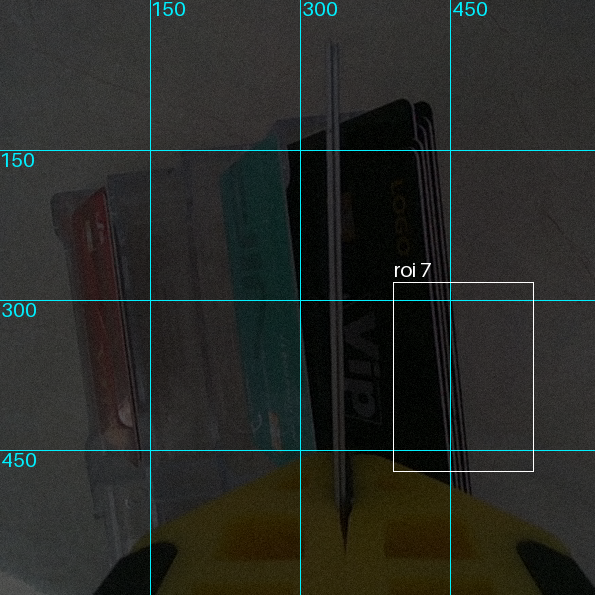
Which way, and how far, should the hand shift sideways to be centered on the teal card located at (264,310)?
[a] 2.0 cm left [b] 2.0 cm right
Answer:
[a] 2.0 cm left
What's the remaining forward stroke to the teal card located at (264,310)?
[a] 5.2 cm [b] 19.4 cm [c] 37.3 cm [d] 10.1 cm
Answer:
[a] 5.2 cm
